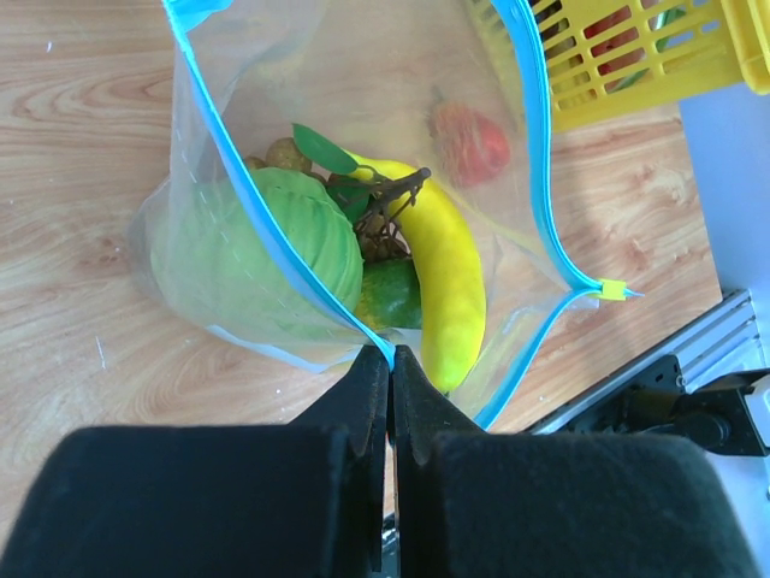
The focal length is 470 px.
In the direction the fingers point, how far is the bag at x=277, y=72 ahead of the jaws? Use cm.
27.1 cm
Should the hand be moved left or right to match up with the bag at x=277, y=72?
left
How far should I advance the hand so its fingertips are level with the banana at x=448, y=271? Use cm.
8.2 cm
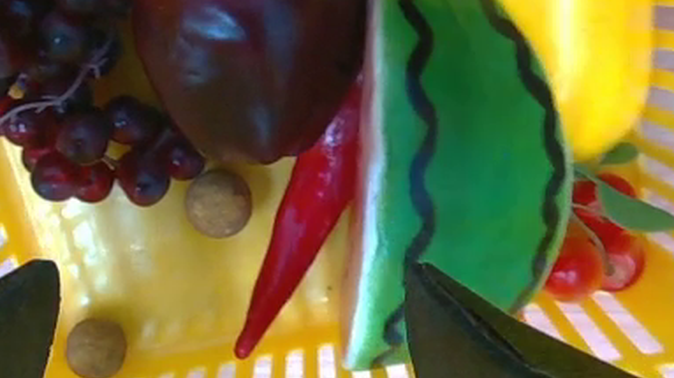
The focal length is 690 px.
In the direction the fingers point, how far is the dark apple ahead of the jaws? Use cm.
8.5 cm
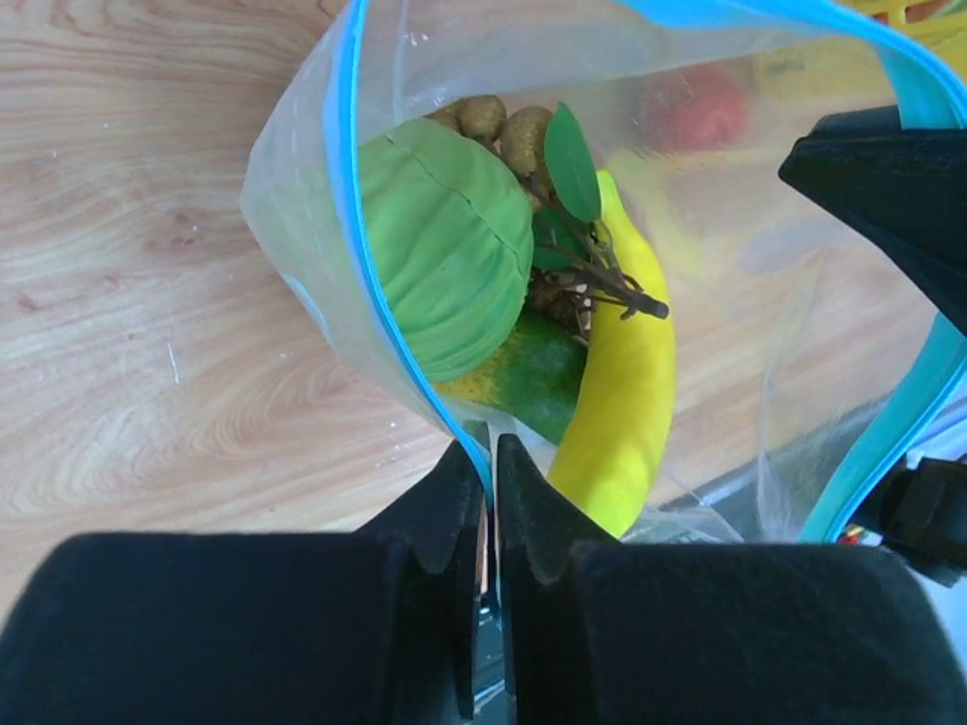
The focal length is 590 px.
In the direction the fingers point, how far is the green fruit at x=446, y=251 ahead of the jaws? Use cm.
5.7 cm
